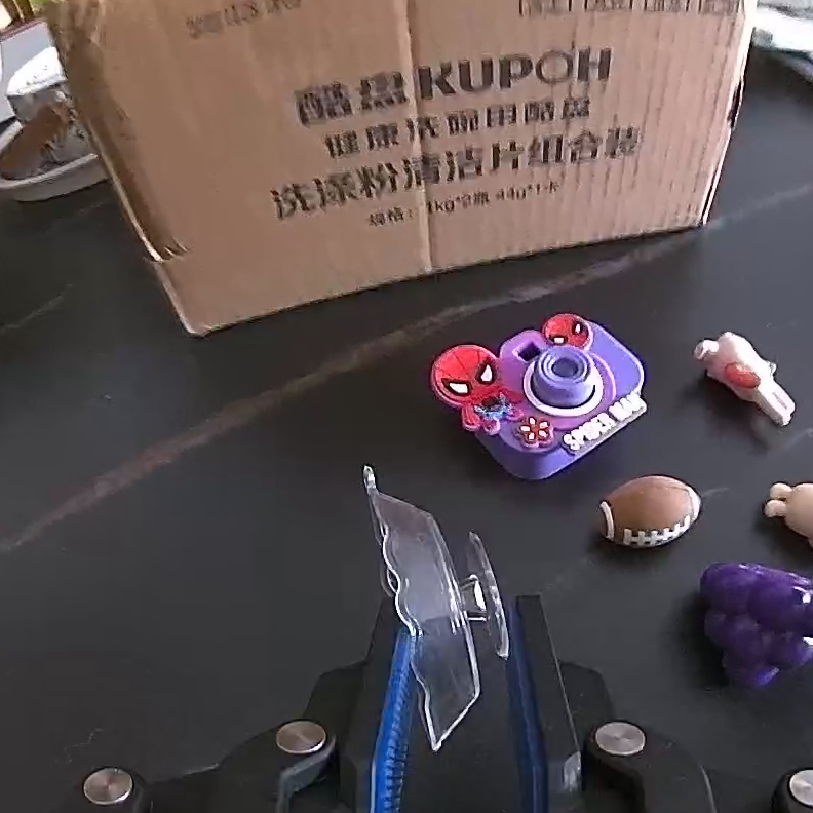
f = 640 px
Operator: For someone being photographed and looking back at this camera, is the brown football on their right or left?
Robot: left
Operator: Which thirds line could the brown football reach without crossing the centre of the frame: left or right?
Robot: right
